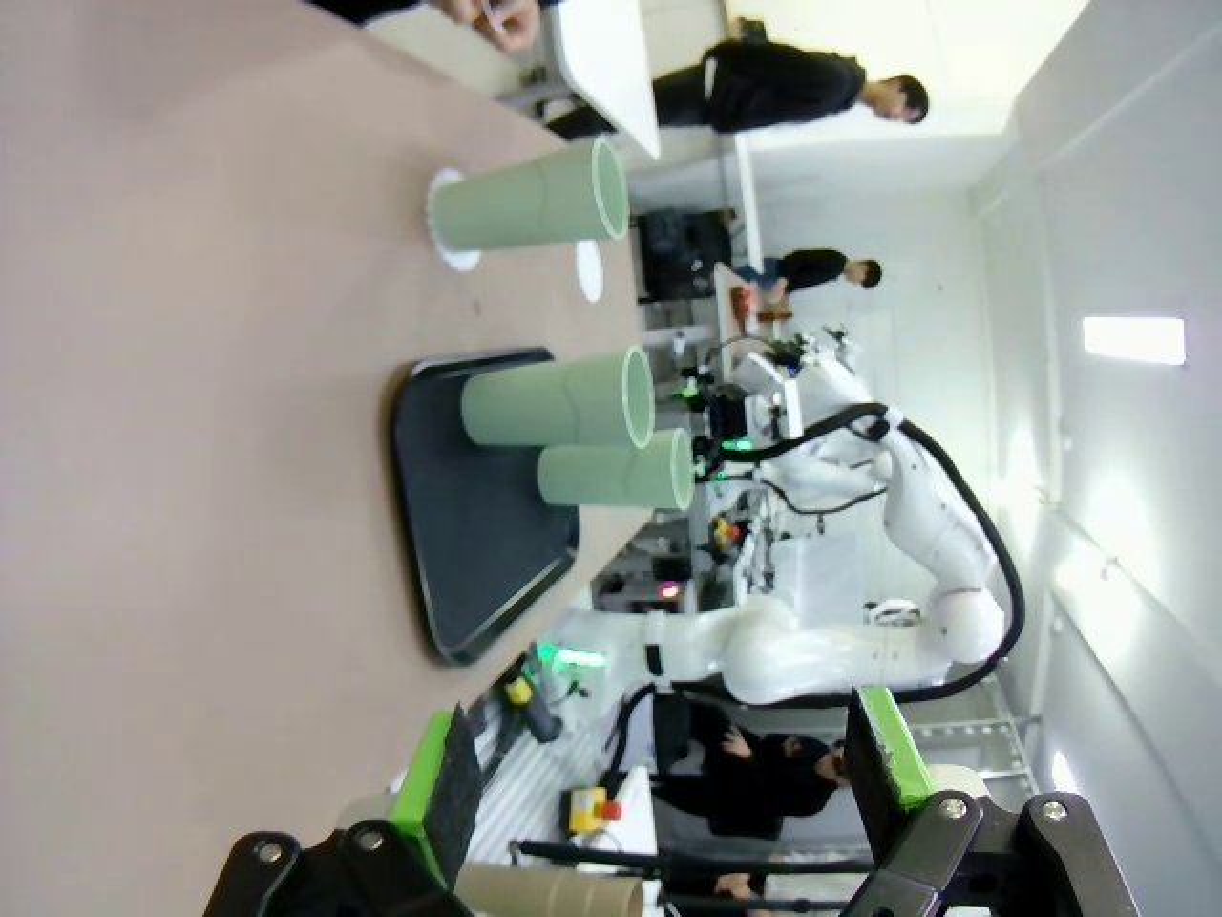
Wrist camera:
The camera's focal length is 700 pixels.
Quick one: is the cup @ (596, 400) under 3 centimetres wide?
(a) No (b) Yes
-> a
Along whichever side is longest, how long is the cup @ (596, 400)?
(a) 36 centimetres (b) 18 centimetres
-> b
